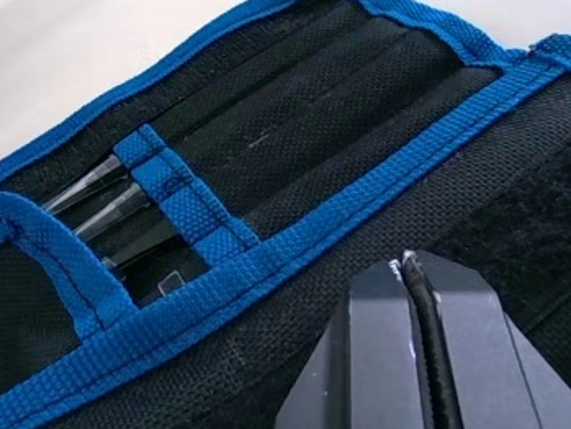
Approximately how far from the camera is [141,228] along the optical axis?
0.488ft

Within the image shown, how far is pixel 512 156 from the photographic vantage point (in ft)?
0.390

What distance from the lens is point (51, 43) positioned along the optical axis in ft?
0.825

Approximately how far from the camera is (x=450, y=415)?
0.062 metres

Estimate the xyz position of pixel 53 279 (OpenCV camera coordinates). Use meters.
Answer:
(-0.052, 0.015, 0.148)

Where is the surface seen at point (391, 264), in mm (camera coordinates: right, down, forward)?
(15, 7, 88)

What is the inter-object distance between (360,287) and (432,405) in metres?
0.020

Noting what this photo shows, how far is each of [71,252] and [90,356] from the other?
4.0 cm

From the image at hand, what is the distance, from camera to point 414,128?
13.8cm

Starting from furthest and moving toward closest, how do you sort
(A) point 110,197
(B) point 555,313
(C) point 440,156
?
(A) point 110,197 → (C) point 440,156 → (B) point 555,313

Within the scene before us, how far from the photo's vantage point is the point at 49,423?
11.1 cm

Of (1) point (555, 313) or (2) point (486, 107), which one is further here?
(2) point (486, 107)

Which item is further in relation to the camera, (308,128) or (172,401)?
(308,128)

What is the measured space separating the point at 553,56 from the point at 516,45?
22mm

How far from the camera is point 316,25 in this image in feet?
0.588

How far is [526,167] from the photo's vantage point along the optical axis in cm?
11.6

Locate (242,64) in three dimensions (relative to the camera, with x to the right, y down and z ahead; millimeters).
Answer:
(-11, -41, 178)

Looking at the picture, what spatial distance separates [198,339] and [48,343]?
0.043m

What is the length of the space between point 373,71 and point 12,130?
12.2 cm

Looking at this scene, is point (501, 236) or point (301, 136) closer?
point (501, 236)

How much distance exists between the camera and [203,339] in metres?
0.113

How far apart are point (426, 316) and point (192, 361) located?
51 millimetres

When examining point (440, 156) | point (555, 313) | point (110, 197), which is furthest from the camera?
point (110, 197)
